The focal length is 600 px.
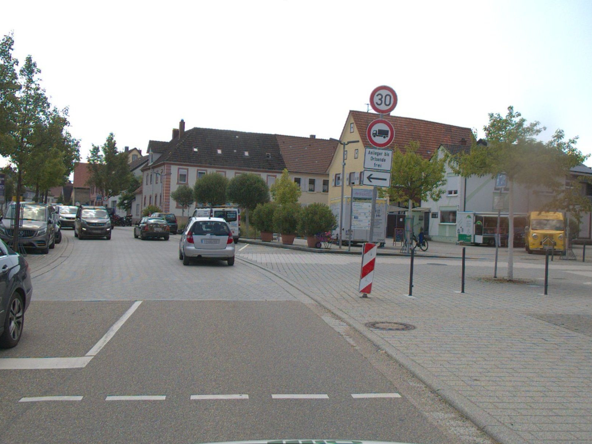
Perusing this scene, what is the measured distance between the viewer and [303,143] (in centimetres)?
7818

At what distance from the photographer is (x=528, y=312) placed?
10.8m

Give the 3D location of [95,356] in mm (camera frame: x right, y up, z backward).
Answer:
(-2212, -1418, -6559)

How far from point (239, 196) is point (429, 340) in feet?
109

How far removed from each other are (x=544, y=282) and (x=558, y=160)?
335cm

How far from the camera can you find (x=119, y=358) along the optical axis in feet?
21.4

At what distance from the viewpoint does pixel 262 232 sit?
35031 mm

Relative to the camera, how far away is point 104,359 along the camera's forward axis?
6.44 meters

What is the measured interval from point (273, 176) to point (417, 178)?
44.5 m

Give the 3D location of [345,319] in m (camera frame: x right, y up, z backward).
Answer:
(0.76, -1.45, -9.32)

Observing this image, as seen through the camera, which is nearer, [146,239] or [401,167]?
[401,167]

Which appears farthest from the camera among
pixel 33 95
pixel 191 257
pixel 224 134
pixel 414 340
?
pixel 224 134

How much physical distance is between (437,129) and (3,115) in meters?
59.6

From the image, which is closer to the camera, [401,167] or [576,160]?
[576,160]

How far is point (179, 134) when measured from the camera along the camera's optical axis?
248 ft

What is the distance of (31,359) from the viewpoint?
6419 mm

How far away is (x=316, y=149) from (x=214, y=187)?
111 ft

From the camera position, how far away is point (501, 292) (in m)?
14.0

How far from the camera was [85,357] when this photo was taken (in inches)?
254

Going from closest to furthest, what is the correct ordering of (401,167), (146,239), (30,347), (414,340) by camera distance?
(30,347), (414,340), (401,167), (146,239)

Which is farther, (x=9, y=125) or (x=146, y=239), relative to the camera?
(x=146, y=239)

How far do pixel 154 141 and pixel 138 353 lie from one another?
72.5 meters

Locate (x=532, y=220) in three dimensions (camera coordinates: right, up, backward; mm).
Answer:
(14629, 85, -37316)
